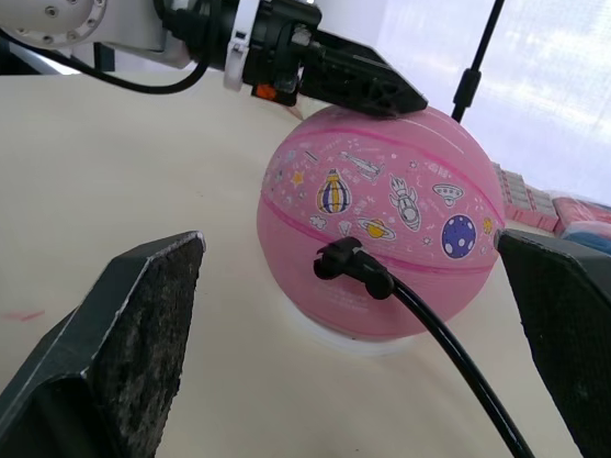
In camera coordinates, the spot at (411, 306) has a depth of twenty centimetres.
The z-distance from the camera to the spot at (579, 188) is sixty-nine centimetres.
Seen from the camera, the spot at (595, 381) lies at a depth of seven centimetres.
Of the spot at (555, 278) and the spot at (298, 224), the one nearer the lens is the spot at (555, 278).
